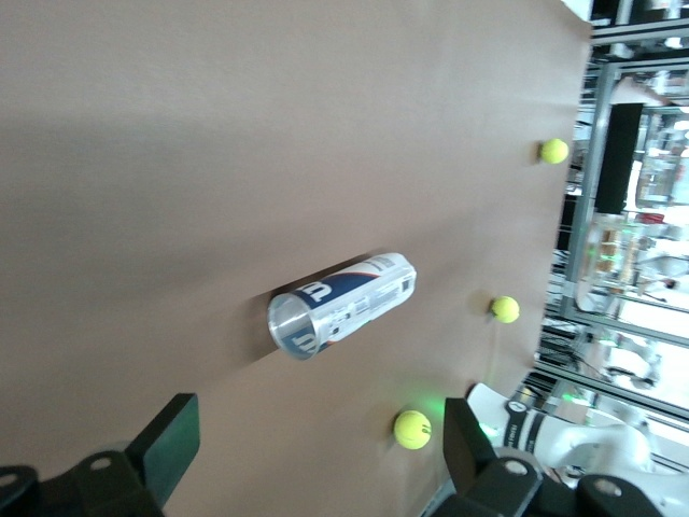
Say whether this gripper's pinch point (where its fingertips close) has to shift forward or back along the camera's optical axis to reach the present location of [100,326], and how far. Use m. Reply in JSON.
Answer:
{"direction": "forward", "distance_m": 0.166}

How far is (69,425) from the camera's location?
0.33 metres

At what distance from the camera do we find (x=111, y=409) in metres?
0.35

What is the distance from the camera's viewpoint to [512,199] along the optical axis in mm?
1054

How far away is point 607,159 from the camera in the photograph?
1.85m

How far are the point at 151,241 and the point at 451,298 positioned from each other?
0.65m

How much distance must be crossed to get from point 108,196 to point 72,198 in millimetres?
24

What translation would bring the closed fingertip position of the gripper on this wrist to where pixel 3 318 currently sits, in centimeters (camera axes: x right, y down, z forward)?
(-22.3, -2.5, 11.6)

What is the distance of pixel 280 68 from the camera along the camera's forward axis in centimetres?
41.7

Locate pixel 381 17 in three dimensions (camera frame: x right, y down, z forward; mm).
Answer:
(42, -309, 522)

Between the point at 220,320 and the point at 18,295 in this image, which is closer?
the point at 18,295

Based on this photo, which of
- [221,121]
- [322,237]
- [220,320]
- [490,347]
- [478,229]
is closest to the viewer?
[221,121]

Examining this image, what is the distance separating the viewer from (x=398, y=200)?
2.088 ft

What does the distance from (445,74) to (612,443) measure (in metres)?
0.87

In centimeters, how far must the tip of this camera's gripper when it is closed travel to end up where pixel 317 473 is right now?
51.0

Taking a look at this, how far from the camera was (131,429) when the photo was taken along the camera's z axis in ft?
1.21

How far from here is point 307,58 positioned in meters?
0.44

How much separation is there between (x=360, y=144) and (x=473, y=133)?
13.88 inches

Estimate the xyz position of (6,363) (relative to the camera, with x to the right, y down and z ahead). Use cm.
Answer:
(-23.7, 7.0, 28.7)

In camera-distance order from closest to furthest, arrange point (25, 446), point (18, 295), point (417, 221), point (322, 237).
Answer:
point (18, 295) → point (25, 446) → point (322, 237) → point (417, 221)

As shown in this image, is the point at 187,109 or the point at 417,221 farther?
the point at 417,221

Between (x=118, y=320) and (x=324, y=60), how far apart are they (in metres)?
0.34

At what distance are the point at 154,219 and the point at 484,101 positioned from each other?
0.69 meters

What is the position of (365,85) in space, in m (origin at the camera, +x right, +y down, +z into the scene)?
(0.022, -0.223, 0.524)

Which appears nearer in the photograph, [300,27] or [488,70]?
[300,27]

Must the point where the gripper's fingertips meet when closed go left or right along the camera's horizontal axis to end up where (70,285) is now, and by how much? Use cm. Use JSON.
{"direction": "left", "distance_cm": 19.6}

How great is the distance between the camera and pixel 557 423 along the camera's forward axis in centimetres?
96.5
